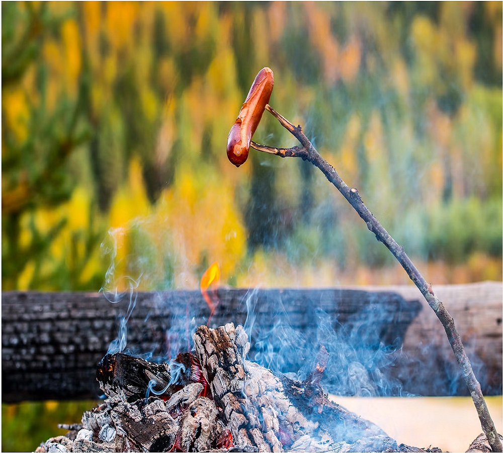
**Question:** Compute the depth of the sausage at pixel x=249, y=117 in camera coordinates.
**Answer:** approx. 88 cm

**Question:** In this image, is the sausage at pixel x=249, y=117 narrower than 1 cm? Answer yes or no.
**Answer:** no

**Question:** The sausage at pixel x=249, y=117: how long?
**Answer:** approx. 12 cm

